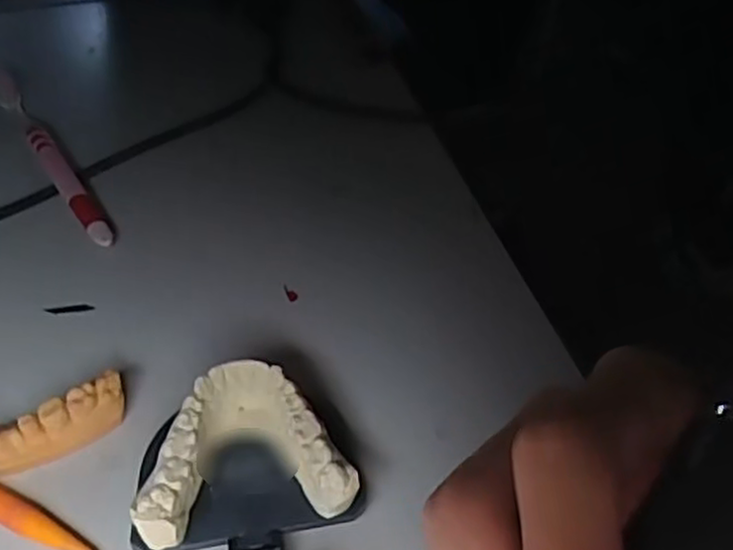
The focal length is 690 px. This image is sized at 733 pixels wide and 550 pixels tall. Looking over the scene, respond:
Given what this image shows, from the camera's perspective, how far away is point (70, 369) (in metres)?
0.284

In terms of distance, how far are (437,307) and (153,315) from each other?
0.122 meters

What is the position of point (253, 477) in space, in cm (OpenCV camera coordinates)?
(-3.8, 6.7, 23.5)

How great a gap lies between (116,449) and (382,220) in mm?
168

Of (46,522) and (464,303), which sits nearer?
(46,522)

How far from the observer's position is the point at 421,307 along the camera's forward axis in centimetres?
30.7

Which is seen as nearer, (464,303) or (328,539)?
(328,539)

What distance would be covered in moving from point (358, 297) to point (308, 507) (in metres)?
0.108

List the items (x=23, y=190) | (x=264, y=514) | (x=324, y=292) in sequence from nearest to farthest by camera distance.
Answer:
(x=264, y=514) < (x=324, y=292) < (x=23, y=190)

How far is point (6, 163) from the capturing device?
36.3 centimetres

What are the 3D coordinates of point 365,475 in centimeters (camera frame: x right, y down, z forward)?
(0.0, 7.1, 24.7)

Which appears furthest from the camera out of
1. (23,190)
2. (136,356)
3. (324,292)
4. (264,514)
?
(23,190)

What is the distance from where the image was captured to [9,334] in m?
0.296

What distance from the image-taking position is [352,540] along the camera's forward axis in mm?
230

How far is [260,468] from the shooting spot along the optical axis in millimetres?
237

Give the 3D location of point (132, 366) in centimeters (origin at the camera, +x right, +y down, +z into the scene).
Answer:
(-9.2, 3.6, 28.0)

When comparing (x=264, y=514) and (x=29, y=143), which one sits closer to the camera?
(x=264, y=514)

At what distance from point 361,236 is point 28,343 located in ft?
0.507

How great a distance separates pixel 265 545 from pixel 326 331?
100mm

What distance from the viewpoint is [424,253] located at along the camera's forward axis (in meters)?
0.335

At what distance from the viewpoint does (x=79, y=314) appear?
11.91 inches

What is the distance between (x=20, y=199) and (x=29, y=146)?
0.035m

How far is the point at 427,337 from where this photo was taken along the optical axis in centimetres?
29.5
